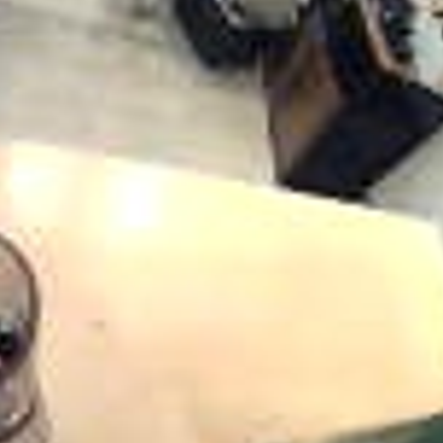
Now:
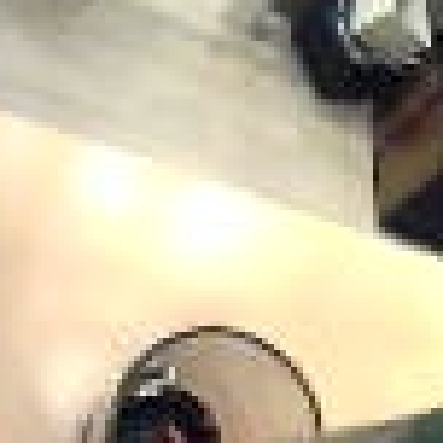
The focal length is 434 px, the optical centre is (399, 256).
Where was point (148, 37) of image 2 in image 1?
[31, 35]
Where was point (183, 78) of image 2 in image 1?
[65, 69]
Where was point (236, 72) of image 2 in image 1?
[120, 55]
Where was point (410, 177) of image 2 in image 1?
[302, 132]
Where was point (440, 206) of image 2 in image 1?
[339, 158]
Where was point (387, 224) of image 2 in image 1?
[291, 183]
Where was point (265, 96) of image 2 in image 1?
[152, 73]
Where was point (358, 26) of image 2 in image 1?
out of view
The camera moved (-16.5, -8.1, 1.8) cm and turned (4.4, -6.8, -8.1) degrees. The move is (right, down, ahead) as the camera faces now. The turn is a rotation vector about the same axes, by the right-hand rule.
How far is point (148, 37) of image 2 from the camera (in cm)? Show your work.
Match in image 1: (31, 35)
Lens distortion: too large to triangulate
Depth ≈ 141.3 cm
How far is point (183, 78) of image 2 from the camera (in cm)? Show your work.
Match in image 1: (65, 69)
Lens distortion: too large to triangulate
Depth ≈ 146.2 cm
